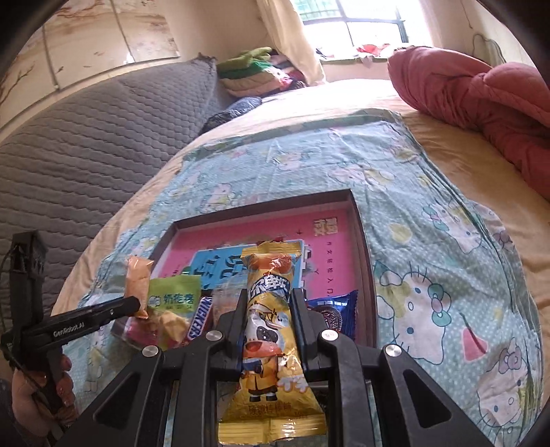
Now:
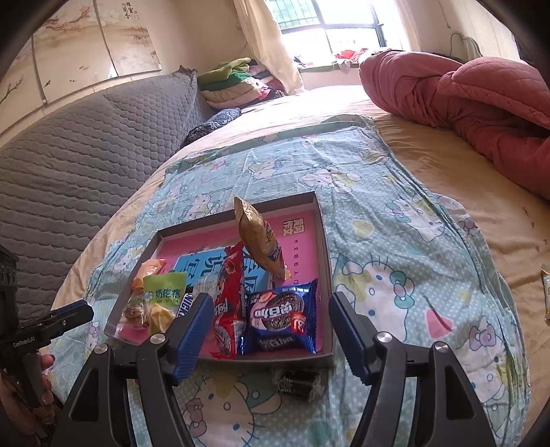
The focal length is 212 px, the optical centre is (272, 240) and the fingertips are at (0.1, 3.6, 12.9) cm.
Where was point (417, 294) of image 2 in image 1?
[454, 310]
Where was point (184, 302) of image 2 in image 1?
[200, 307]
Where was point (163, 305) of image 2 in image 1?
[175, 312]
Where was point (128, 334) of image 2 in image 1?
[137, 338]
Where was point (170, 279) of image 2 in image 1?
[181, 283]
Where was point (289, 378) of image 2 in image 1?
[323, 403]
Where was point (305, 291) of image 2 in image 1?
[343, 304]
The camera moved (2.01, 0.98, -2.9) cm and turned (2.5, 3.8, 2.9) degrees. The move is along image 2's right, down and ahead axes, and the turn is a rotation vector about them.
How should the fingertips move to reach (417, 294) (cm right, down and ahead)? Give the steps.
Match in image 1: (454, 310)
Lens distortion: too large to triangulate
Depth by eye ≈ 17.7 cm
Right of the camera ≈ 15.0 cm
Down from the camera ≈ 5.5 cm
Offset = (right, down, depth) - fingertips = (15.0, 5.5, 17.7) - (0.1, 3.6, 12.9) = (14.9, 1.9, 4.8) cm
Is that point where the fingertips would close? no
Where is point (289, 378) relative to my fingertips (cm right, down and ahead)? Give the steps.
Match in image 1: (323, 403)
Lens distortion: too large to triangulate
Depth by eye ≈ 14.0 cm
Right of the camera ≈ 1.4 cm
Down from the camera ≈ 10.8 cm
Offset = (right, down, depth) - fingertips = (1.4, 10.8, 14.0) - (0.1, 3.6, 12.9) = (1.3, 7.2, 1.1) cm
Is that point where the fingertips would close? no
